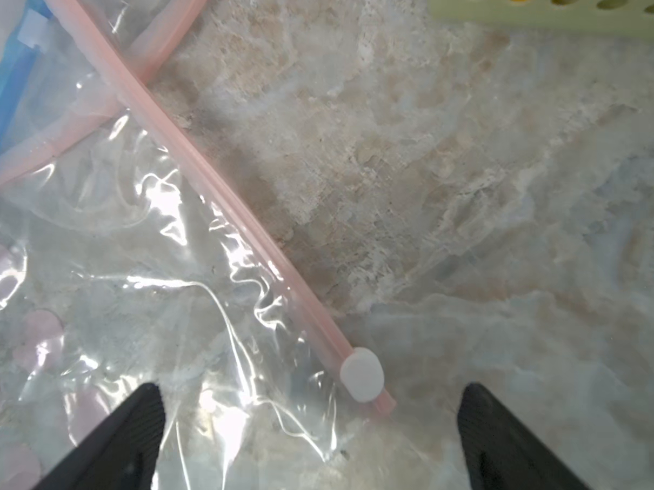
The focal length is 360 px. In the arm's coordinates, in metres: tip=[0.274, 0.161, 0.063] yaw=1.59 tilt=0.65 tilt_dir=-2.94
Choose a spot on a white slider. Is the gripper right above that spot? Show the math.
White slider: pixel (362, 374)
Going straight down, the gripper lands at: (333, 356)
Offset right in the picture ≈ 0.011 m
Offset up in the picture ≈ -0.005 m
Picture right, in the arm's axes = (cos(yaw), sin(yaw)) = (cos(1.59), sin(1.59)) = (-0.019, 1.000)
Picture up, in the arm's axes = (-sin(yaw), cos(yaw)) = (-1.000, -0.019)
Move = offset right × picture right + offset up × picture up = 0.011 × (-0.019, 1.000) + (-0.005) × (-1.000, -0.019) = (0.005, 0.011) m
New position = tip + move = (0.274, 0.161) + (0.005, 0.011) = (0.279, 0.172) m
Length of the move = √(0.005² + 0.011²) = 0.012 m
Lined up (within 0.02 m)? 0.012 < 0.02, so yes
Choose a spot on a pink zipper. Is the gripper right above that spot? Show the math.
Pink zipper: pixel (211, 193)
Going straight down, the gripper lands at: (333, 356)
Offset right in the picture ≈ -0.047 m
Offset up in the picture ≈ 0.059 m
Picture right, in the arm's axes = (cos(yaw), sin(yaw)) = (cos(1.59), sin(1.59)) = (-0.019, 1.000)
Picture up, in the arm's axes = (-sin(yaw), cos(yaw)) = (-1.000, -0.019)
Move = offset right × picture right + offset up × picture up = -0.047 × (-0.019, 1.000) + 0.059 × (-1.000, -0.019) = (-0.058, -0.048) m
New position = tip + move = (0.274, 0.161) + (-0.058, -0.048) = (0.216, 0.113) m
Length of the move = √((-0.058)² + (-0.048)²) = 0.075 m
Lined up (within 0.02 m)? 0.075 ≥ 0.02, so no
